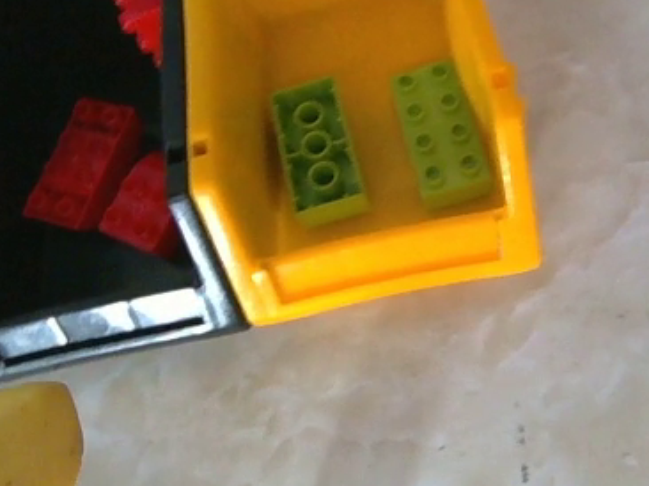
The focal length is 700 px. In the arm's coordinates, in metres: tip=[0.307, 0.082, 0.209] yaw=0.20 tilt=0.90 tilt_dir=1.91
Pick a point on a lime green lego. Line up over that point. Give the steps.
Lime green lego: pixel (440, 130)
Going straight down, the gripper lands at: (511, 460)
Error right in the picture: about -0.022 m
Error up in the picture: about 0.135 m
Picture right, in the arm's axes = (cos(yaw), sin(yaw)) = (cos(0.20), sin(0.20)) = (0.980, 0.199)
Picture up, in the arm's axes = (-sin(yaw), cos(yaw)) = (-0.199, 0.980)
Move = error right * picture right + error up * picture up = -0.022 * (0.980, 0.199) + 0.135 * (-0.199, 0.980) = (-0.048, 0.128) m
Goal = tip + move = (0.307, 0.082) + (-0.048, 0.128) = (0.259, 0.210) m
Length of the move = sqrt((-0.048)^2 + 0.128^2) = 0.137 m
Lined up to begin with (within 0.02 m)? 0.137 >= 0.02, so no
